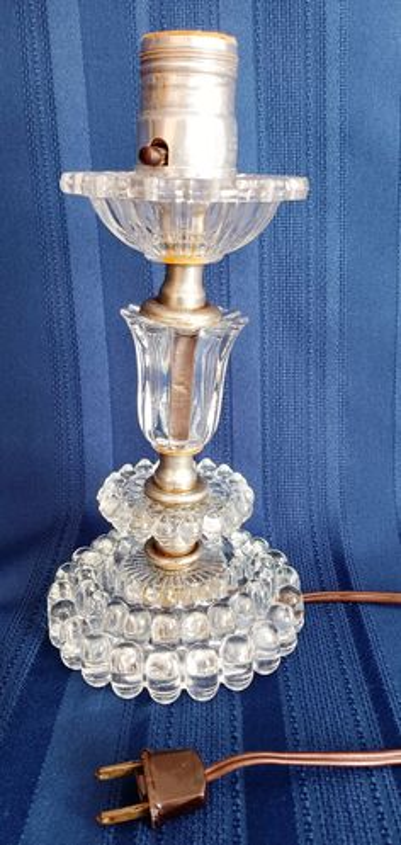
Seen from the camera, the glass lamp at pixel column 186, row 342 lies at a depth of 473mm.
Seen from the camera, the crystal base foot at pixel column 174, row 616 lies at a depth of 499mm.
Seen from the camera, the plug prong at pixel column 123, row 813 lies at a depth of 432mm.
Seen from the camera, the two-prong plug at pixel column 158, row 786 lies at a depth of 434mm.
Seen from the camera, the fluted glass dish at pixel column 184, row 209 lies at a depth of 434mm.
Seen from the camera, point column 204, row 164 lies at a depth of 443mm.
